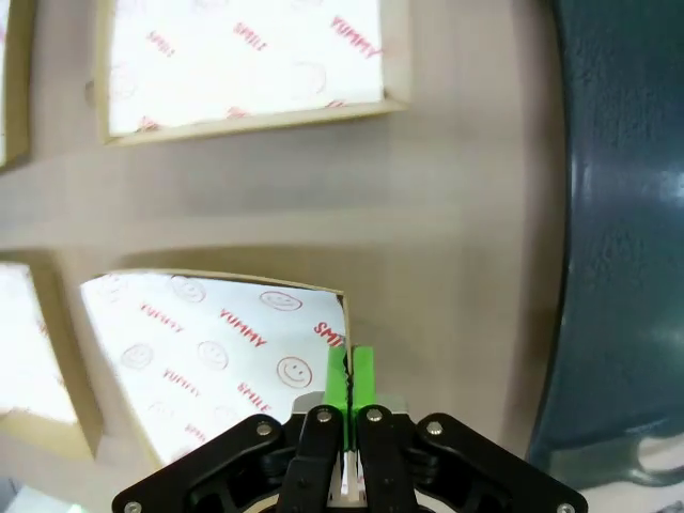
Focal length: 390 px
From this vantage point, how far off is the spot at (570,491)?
2.6 inches.

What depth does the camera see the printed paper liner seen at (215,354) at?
6.5 inches.

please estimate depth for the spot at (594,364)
7.1 inches.

